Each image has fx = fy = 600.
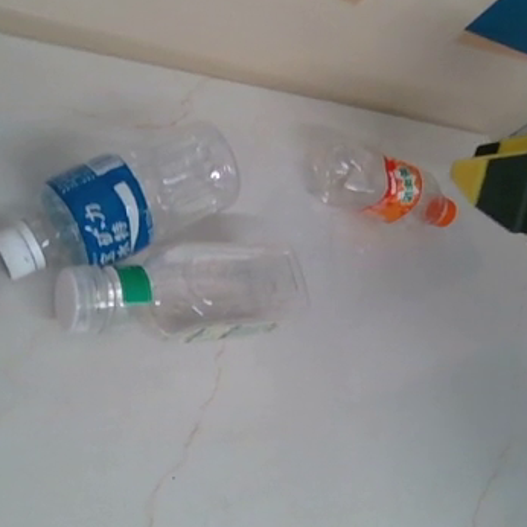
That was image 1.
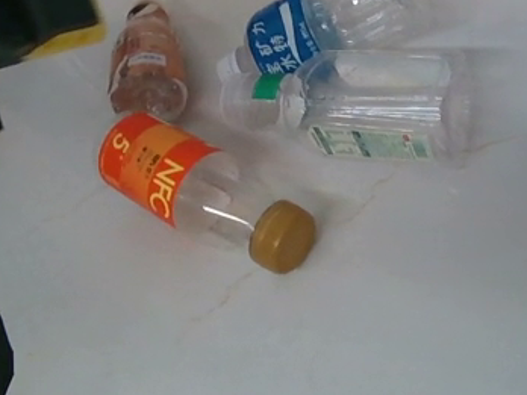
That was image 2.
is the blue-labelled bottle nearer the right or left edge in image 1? left
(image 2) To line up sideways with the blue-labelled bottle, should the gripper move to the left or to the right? right
